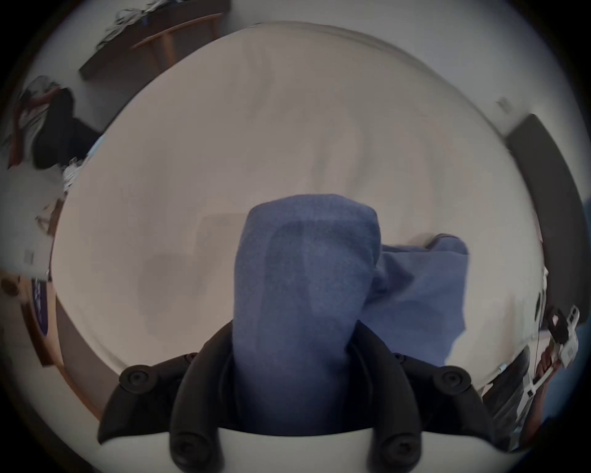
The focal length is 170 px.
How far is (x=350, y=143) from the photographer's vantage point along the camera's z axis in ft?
0.587

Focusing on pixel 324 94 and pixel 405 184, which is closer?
pixel 405 184

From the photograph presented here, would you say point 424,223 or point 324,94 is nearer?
point 424,223

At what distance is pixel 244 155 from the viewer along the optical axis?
168 mm

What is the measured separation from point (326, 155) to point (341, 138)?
3.7 cm

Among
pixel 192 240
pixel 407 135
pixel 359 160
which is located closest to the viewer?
pixel 192 240

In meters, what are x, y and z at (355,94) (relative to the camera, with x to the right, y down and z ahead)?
(0.100, -0.236, 0.215)

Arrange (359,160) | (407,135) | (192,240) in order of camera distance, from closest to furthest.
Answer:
(192,240)
(359,160)
(407,135)

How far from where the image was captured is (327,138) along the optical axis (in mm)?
178

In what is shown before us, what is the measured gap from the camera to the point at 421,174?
17.9cm

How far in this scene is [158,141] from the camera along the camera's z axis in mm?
172

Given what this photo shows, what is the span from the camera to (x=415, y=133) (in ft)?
0.666

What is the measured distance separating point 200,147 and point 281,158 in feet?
0.337

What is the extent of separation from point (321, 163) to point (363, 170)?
0.155 feet

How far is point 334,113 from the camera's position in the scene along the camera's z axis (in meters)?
0.193

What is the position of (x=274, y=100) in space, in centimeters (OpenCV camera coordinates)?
(-2.9, -18.9, 19.3)

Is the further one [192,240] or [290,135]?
[290,135]

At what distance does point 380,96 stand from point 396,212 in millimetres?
244

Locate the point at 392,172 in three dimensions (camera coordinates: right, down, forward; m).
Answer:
(0.112, -0.074, 0.173)

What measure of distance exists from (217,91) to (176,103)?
0.074 metres

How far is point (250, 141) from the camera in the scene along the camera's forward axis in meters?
0.171

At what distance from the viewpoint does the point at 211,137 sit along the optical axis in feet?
0.572

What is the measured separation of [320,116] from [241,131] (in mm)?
101
